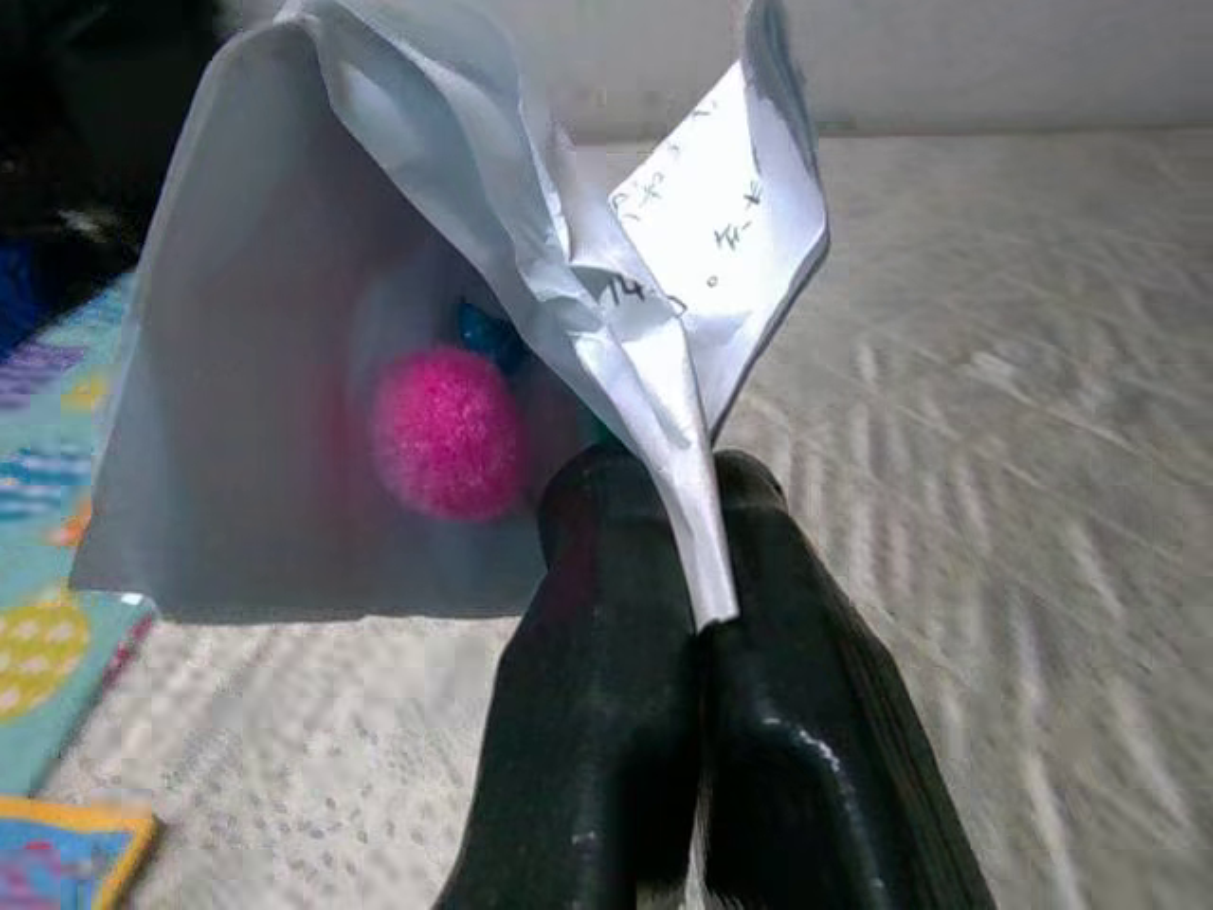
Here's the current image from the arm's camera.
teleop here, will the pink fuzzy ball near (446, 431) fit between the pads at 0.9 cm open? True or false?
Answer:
false
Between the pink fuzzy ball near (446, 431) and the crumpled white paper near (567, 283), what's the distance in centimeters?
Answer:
about 2.6 cm
